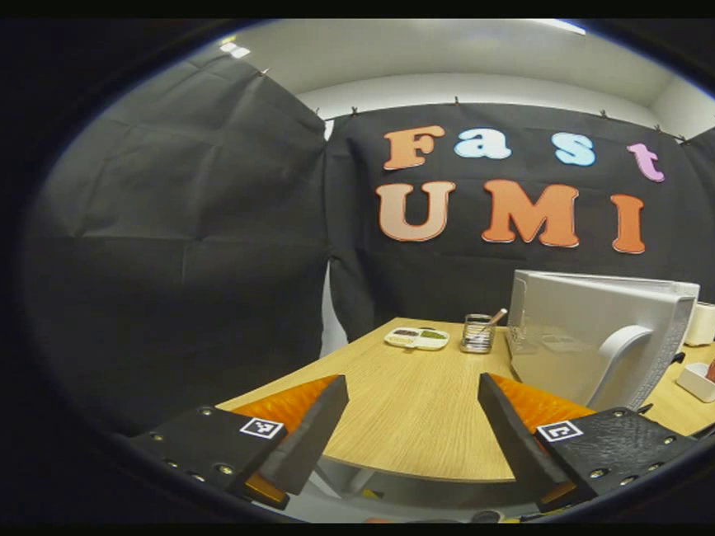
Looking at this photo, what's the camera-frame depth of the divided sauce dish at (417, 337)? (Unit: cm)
73.0 cm
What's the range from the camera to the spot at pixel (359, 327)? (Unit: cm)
123.1 cm
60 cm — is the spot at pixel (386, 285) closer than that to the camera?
no
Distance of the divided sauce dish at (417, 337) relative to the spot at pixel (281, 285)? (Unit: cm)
56.4 cm
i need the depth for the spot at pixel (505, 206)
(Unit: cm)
87.0 cm
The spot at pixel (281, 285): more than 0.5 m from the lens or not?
yes
